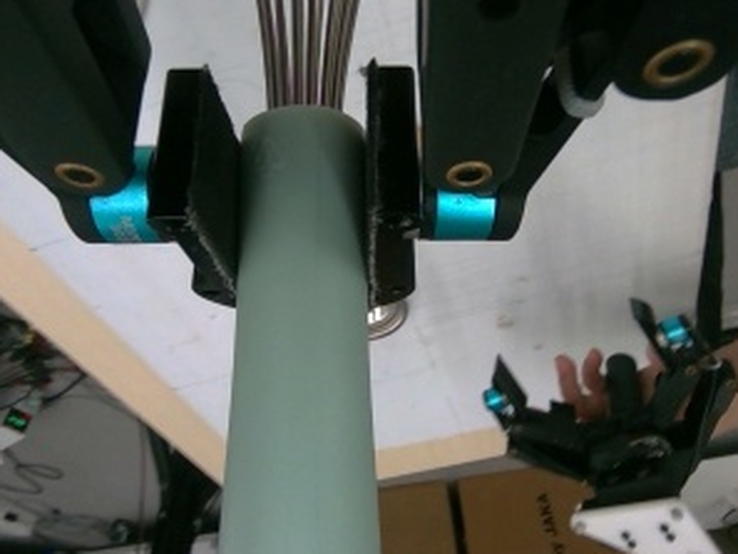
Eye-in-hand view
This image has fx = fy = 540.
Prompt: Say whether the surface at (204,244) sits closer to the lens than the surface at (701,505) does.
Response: yes

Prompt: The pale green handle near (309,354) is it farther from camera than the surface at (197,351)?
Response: no

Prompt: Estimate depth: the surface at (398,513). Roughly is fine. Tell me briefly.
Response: 203 centimeters from the camera.

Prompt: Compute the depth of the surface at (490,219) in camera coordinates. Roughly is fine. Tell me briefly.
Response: About 8 centimeters from the camera.

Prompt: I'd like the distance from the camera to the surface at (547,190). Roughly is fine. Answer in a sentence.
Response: That's 40 centimeters.

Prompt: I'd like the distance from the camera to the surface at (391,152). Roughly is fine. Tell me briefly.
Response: Approximately 8 centimeters.

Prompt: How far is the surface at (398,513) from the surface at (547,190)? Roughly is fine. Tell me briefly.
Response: 189 centimeters or so.

